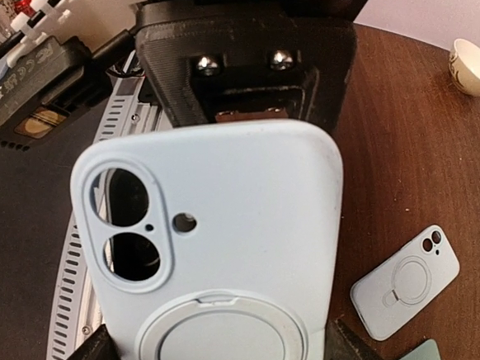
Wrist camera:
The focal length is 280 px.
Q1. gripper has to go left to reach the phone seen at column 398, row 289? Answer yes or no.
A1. no

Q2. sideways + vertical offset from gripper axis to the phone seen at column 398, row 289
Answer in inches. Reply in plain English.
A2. Aligning the claw with the phone seen at column 398, row 289 in the gripper's own frame takes 7.7 in right and 4.5 in down.

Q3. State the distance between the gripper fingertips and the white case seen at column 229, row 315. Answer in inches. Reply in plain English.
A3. The white case seen at column 229, row 315 is located 0.9 in from the end effector's fingertips.

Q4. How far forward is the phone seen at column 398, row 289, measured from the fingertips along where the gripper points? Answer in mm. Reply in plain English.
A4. The gripper's remaining advance to be level with the phone seen at column 398, row 289 is 126 mm.

